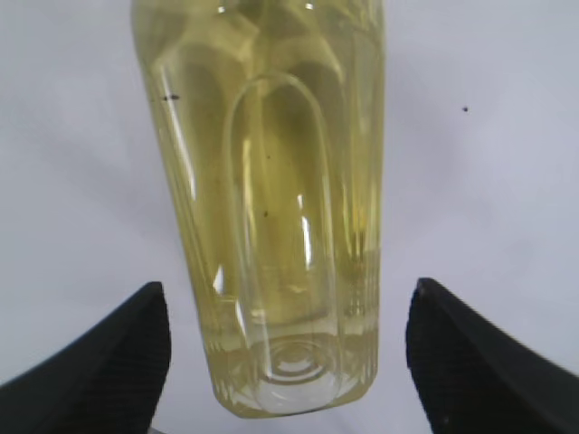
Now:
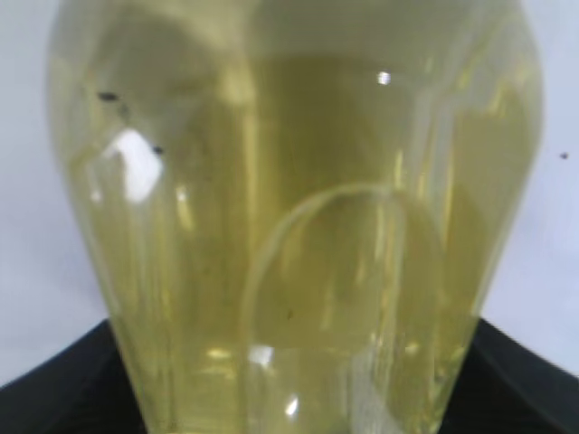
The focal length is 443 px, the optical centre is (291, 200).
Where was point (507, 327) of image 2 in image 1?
[450, 260]
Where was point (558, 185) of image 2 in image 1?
[465, 132]
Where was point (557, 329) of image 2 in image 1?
[494, 262]
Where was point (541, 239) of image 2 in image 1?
[462, 178]
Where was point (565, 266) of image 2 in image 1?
[487, 202]
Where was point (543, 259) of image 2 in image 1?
[467, 195]
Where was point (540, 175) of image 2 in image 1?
[449, 124]
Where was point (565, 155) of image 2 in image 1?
[466, 109]
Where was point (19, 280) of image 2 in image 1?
[70, 215]
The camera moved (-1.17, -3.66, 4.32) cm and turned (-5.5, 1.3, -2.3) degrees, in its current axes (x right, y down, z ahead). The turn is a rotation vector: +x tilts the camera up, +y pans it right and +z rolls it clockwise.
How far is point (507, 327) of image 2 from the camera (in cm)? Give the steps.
In image 1: (450, 260)
Lens distortion: small
Without the rotation = (450, 260) rotated by (5.5, -1.3, 2.3) degrees = (436, 223)
Disparity in y = 223 - 327 = -104 px
Pixels from centre = 223 - 200 = 23 px
Depth = (focal length * move down - pixels from centre * move ahead) / disparity = (443 * (-3.66) - 23 * 4.32) / (-104) = (-1621.38 - 99.36) / (-104) = -1720.74 / (-104) = 16.5 cm
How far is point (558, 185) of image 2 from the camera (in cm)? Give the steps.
In image 1: (465, 132)
Lens distortion: small
Without the rotation = (465, 132) rotated by (5.5, -1.3, 2.3) degrees = (460, 95)
Disparity in x = 460 - 558 = -98 px
Pixels from centre = 460 - 291 = 169 px
Depth = (focal length * move right - pixels from centre * move ahead) / disparity = (443 * (-1.17) - 169 * 4.32) / (-98) = (-518.31 - 730.08) / (-98) = -1248.39 / (-98) = 12.7 cm
